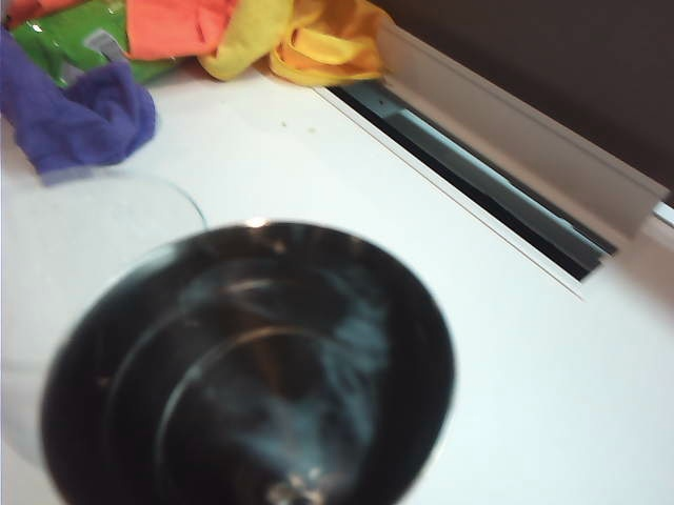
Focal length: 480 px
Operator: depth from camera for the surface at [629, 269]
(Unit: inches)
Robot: 16.4 inches or so.
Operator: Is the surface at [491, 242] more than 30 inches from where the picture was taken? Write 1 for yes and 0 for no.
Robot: 0
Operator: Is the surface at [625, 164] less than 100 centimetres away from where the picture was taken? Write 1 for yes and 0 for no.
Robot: 1
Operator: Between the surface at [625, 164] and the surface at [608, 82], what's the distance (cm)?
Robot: It's about 7.5 centimetres.
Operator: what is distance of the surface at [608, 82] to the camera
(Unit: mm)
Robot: About 430 millimetres from the camera.
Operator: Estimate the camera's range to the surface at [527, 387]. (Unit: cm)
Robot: 33.2 centimetres.
